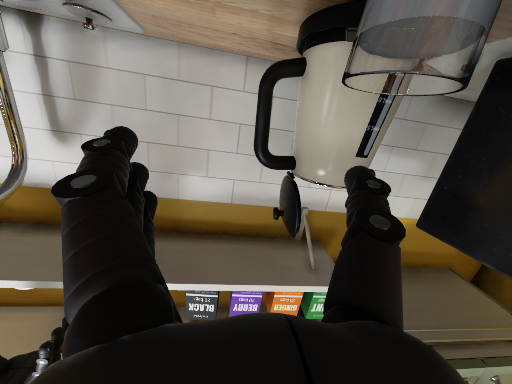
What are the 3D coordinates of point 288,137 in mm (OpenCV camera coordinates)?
(89, -149, 539)

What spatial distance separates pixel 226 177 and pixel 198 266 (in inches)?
9.59

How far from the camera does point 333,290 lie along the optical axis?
0.069 metres

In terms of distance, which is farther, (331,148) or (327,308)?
(331,148)

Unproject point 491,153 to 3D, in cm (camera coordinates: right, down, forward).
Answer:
(31.2, -5.1, 26.2)

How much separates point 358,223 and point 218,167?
49.0cm

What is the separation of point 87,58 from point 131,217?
0.574 meters

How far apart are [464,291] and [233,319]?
1.035 m

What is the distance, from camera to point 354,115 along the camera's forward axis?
252 mm

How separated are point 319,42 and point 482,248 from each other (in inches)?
13.72

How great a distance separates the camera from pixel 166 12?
0.304 meters

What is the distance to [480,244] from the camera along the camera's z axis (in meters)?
0.268

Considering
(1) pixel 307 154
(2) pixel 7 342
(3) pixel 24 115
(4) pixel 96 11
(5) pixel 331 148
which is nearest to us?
(5) pixel 331 148

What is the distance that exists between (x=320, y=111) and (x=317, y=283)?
0.409m

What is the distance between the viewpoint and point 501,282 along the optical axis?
76.3 centimetres

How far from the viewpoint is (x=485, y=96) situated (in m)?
0.270

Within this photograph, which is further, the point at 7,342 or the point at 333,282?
the point at 7,342

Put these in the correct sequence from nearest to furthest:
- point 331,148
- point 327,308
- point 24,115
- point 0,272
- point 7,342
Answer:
point 327,308
point 331,148
point 0,272
point 24,115
point 7,342

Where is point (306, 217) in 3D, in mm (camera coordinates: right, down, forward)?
(156, 79, 611)

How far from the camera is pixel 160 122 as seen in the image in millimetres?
490

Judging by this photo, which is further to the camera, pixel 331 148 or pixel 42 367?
pixel 42 367

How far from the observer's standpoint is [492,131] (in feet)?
0.859

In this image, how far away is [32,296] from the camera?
63.5cm
